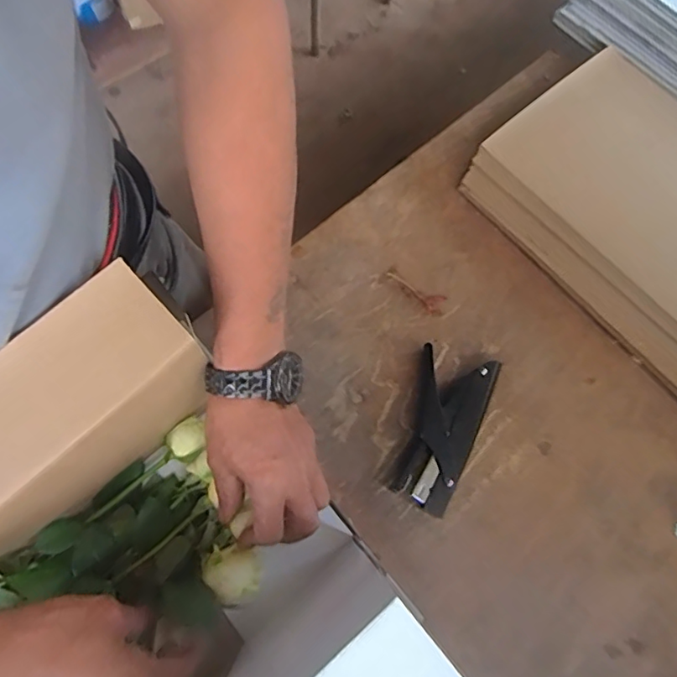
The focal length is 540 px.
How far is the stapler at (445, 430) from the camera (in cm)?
50.7
